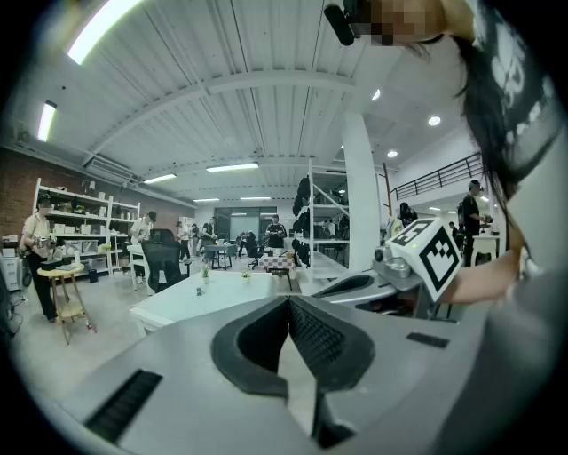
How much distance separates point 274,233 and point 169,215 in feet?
14.86

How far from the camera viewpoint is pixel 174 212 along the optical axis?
4530 mm

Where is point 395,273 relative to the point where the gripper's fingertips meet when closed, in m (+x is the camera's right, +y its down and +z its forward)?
(0.120, 0.000, 0.016)

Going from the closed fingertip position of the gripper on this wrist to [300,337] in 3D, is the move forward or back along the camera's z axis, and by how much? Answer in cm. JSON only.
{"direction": "back", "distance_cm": 2.8}

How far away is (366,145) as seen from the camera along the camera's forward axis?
129.6 centimetres

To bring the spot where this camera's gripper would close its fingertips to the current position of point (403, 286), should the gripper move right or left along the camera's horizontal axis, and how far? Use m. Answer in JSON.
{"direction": "right", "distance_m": 0.117}

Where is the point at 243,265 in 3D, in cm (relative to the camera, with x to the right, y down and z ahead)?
(-148.9, 131.9, 449.1)

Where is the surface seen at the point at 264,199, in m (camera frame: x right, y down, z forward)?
(-0.836, -1.090, 5.005)

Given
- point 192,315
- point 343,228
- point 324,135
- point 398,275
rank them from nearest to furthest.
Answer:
point 398,275
point 192,315
point 343,228
point 324,135

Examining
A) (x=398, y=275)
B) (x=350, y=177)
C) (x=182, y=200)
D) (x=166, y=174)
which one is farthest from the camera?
(x=182, y=200)

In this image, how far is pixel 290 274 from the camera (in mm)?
2464

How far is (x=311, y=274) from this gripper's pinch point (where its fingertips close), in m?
1.47

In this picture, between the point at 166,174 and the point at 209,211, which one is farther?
the point at 209,211

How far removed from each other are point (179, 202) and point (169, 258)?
173.01 inches

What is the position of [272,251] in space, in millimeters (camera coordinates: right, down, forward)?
(-278, 518, 2827)

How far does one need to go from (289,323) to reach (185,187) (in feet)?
20.29

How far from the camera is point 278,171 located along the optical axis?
385.8cm

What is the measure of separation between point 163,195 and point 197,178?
1.96 m

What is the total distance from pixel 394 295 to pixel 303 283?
2.56 metres

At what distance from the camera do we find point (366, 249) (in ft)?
4.12

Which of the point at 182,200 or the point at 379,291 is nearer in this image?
the point at 379,291

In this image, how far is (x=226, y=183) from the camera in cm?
454.1

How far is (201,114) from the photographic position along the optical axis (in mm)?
1525

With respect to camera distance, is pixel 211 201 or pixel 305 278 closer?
pixel 305 278

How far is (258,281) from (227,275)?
0.30 metres

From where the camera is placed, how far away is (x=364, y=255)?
1.26 metres

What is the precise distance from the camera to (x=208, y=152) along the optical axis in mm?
2611
